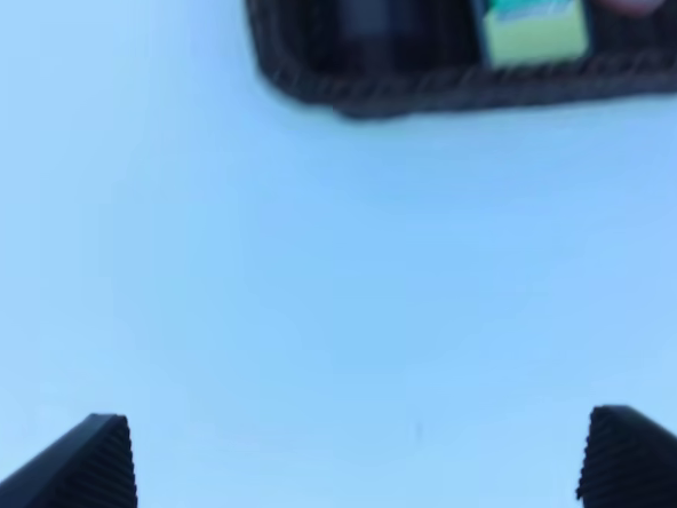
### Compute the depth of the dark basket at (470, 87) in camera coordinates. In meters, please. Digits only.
0.331

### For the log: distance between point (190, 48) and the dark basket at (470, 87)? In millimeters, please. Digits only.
202

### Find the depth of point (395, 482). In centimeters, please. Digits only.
40.5

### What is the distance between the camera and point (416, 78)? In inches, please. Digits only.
13.1

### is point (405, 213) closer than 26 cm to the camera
No

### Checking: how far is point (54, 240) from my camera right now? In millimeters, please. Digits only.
431

